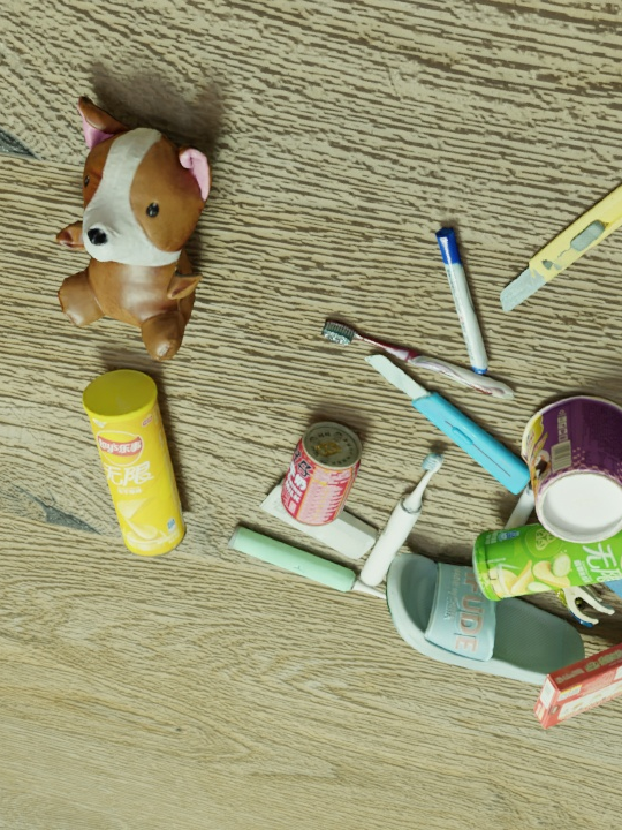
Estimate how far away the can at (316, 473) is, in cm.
105.6
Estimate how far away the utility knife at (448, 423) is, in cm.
100.9
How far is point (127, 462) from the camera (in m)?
1.07
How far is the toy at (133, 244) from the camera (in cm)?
87.4
